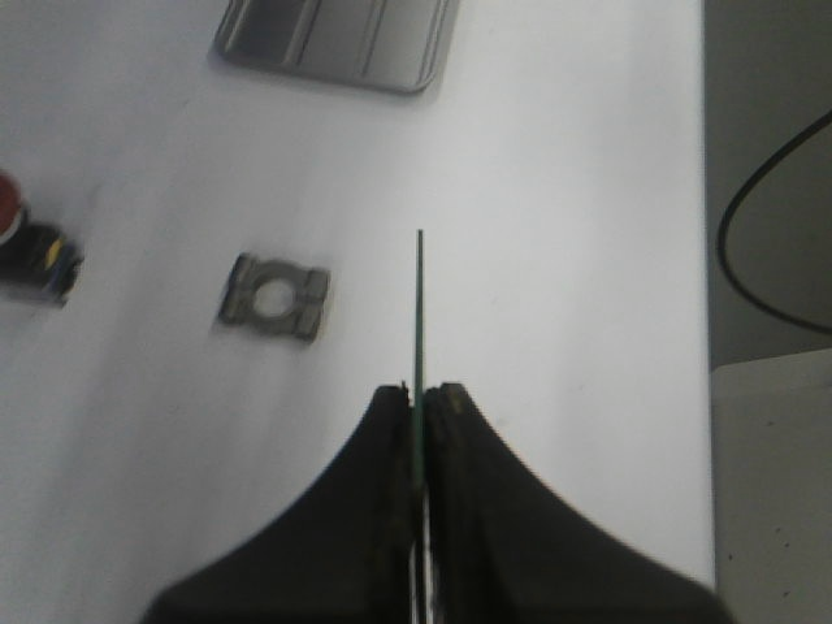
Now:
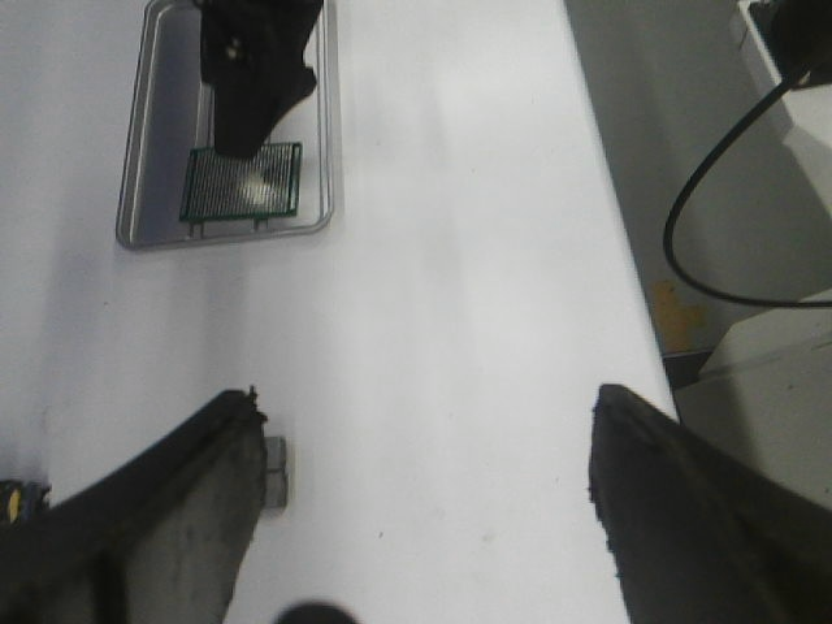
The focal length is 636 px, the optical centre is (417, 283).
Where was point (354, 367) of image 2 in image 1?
[416, 230]
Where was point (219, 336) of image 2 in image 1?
[289, 163]
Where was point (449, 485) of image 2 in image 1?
[482, 362]
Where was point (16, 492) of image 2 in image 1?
[58, 241]
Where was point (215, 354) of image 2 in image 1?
[281, 179]
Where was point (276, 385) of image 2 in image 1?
[334, 224]
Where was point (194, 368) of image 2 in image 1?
[257, 186]
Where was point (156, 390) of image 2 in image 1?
[215, 195]
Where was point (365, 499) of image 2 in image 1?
[397, 351]
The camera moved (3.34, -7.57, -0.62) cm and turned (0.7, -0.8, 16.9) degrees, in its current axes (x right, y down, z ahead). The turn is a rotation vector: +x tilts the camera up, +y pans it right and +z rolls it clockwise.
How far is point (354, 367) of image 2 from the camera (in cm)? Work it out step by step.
Same point in image 1: (416, 230)
Lens distortion: small
Corrected for the turn = (416, 230) rotated by (-0.7, 0.8, -16.9) degrees = (411, 239)
Shift in y = 239 − 367 = -128 px
Pixels from centre = 239 − 283 = -44 px
Depth = (focal length × move down − pixels from centre × move ahead) ÷ shift = (636 × (-7.57) − (-44) × (-0.62)) ÷ (-128) = (-4814.52 − 27.28) ÷ (-128) = -4841.8 ÷ (-128) = 37.8 cm
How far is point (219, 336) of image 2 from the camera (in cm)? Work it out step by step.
Same point in image 1: (289, 163)
Lens distortion: small
Corrected for the turn = (289, 163) rotated by (-0.7, 0.8, -16.9) degrees = (270, 212)
Shift in y = 212 − 336 = -124 px
Pixels from centre = 212 − 283 = -71 px
Depth = (focal length × move down − pixels from centre × move ahead) ÷ shift = (636 × (-7.57) − (-71) × (-0.62)) ÷ (-124) = (-4814.52 − 44.02) ÷ (-124) = -4858.54 ÷ (-124) = 39.2 cm
